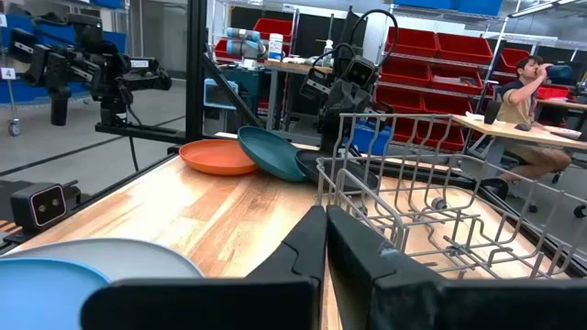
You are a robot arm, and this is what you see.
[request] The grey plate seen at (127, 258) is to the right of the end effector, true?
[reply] no
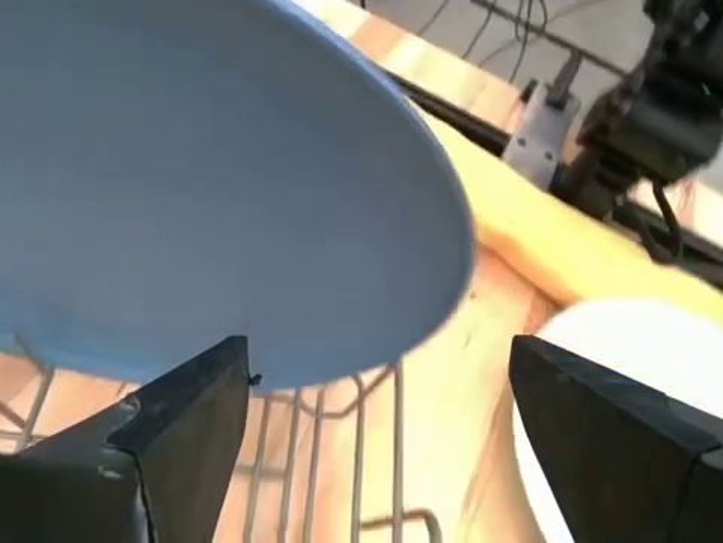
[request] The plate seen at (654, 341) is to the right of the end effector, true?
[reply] yes
